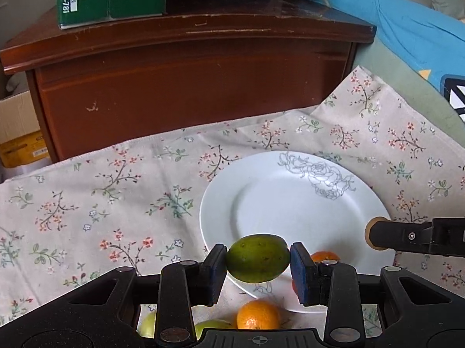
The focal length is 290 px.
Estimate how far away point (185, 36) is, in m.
0.271
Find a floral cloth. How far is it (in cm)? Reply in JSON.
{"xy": [49, 230], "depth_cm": 24.2}
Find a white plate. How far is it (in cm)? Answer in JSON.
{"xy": [298, 196], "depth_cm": 32.1}
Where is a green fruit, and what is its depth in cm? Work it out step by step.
Position in the image: (256, 258)
Edge pixels: (254, 235), (261, 282)
Span in pixels = sqrt((261 - 254)^2 + (282 - 235)^2) = 48 px
Actual span: about 2.5 cm
Distance = focal length * actual span / span in pixels = 290 * 2.5 / 48 = 15.1 cm
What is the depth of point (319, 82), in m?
0.422
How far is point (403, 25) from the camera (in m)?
0.329
